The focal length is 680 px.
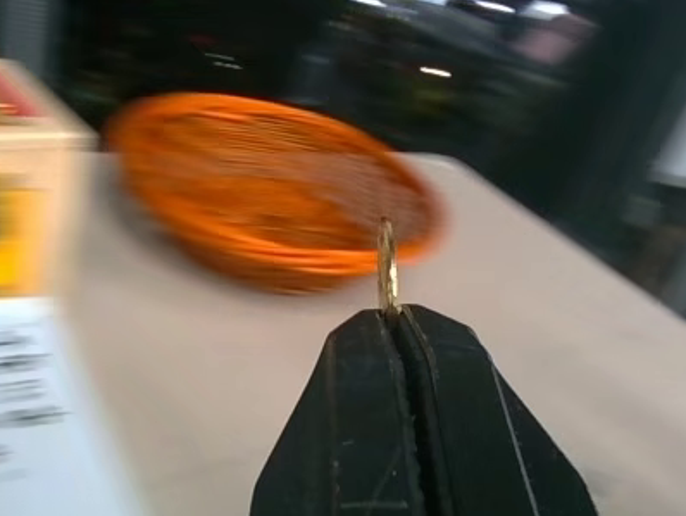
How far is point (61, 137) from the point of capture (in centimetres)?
36.4

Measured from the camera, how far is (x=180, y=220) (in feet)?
1.509

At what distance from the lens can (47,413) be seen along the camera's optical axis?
361mm

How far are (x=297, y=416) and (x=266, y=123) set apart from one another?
1.910 feet

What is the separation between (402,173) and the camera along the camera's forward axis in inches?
24.68

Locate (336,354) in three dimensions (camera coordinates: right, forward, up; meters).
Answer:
(-0.001, 0.079, -0.011)

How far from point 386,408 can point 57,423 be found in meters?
0.335

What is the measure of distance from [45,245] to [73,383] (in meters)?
0.080

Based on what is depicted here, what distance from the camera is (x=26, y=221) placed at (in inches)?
14.68

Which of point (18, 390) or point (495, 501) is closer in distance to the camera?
point (495, 501)

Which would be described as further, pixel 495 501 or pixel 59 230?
pixel 59 230

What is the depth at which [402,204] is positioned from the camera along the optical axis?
2.007ft

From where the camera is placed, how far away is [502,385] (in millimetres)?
75

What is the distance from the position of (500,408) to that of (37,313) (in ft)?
1.338

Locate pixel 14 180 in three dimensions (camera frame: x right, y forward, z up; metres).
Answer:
(-0.172, 0.357, 0.041)

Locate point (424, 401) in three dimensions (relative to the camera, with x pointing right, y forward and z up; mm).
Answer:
(9, 72, -15)

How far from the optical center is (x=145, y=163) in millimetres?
513

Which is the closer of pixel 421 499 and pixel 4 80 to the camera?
pixel 421 499

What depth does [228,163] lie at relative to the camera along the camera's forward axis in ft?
1.986

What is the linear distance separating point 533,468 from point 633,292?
29.60 inches
